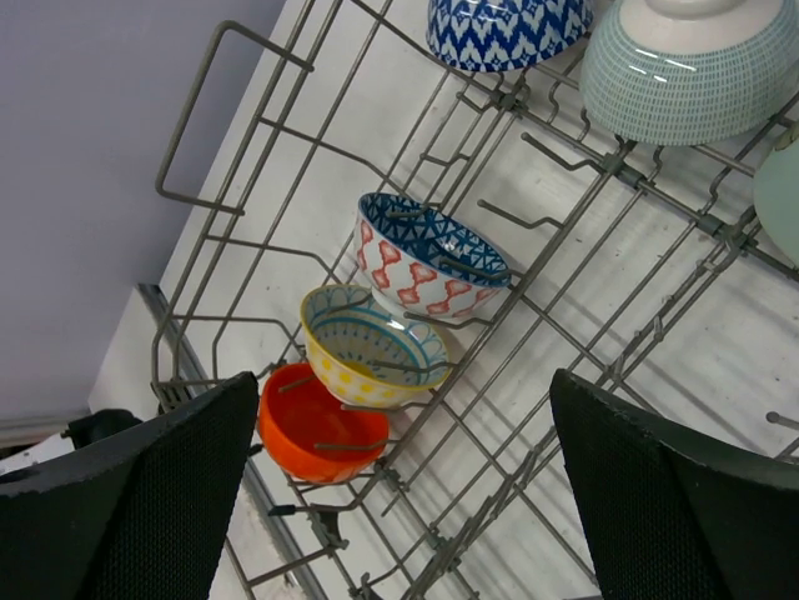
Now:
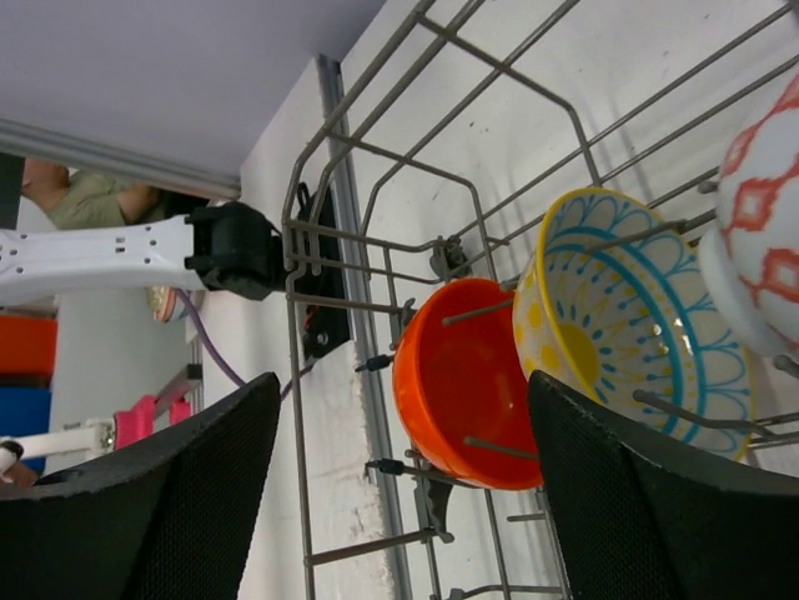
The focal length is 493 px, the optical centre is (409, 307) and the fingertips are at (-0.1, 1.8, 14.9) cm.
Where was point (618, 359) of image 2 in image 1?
[381, 365]
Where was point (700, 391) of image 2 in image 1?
[425, 358]
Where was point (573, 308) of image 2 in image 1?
[349, 353]
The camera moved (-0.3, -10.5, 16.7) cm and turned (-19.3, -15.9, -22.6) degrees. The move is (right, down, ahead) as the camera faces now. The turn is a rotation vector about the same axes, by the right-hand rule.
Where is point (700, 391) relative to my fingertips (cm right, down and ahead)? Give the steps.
In image 1: (425, 358)
Lens distortion: small
Without the rotation = (425, 358) rotated by (19.3, 15.9, 22.6) degrees = (578, 222)
Parallax in y = 222 − 391 = -169 px
Pixels from centre = 222 − 307 = -85 px
Depth = (focal length × move down − pixels from centre × move ahead) / parallax = (493 × (-10.5) − (-85) × 16.7) / (-169) = (-5176.5 − (-1419.5)) / (-169) = -3757 / (-169) = 22.2 cm
Right of the camera ≈ 13.3 cm
Down from the camera ≈ 3.8 cm
Offset = (right, down, depth) − fingertips = (13.3, 3.8, 22.2) − (-0.1, 1.8, 14.9) = (13.4, 2.0, 7.3) cm
Would the fingertips close on that exact spot? no
